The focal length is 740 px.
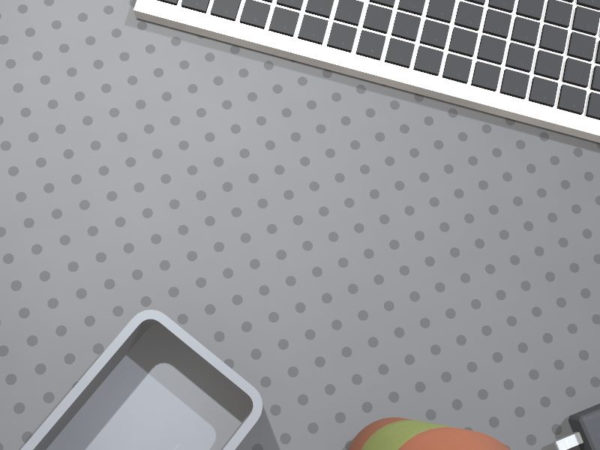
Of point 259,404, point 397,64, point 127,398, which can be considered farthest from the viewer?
point 397,64

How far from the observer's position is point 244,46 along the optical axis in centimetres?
47.8

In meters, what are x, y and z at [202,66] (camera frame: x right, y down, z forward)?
(-0.062, -0.102, 0.476)

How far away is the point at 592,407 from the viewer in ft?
1.44

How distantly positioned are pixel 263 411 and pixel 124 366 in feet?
0.28

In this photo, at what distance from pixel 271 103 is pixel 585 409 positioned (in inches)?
10.54

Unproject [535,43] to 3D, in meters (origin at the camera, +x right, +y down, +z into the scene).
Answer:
(0.152, -0.117, 0.478)

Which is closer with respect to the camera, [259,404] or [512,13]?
[259,404]

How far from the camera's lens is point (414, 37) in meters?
0.47

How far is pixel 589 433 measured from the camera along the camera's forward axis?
42.5 centimetres

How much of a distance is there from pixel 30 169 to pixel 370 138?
0.21 metres

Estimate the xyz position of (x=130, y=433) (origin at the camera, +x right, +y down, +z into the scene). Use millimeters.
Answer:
(-97, 118, 421)

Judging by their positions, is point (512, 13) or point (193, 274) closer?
point (193, 274)

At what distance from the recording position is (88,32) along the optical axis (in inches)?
18.69

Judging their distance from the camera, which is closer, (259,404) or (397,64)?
(259,404)

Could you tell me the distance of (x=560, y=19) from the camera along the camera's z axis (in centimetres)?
48.3

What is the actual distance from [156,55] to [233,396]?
0.22 meters

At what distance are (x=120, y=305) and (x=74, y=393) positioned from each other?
6.5cm

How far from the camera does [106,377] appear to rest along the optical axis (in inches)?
16.80

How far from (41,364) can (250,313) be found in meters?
0.12

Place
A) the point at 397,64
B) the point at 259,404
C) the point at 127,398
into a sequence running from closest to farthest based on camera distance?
the point at 259,404, the point at 127,398, the point at 397,64

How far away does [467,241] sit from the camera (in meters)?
0.46

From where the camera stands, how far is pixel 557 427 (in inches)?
17.44
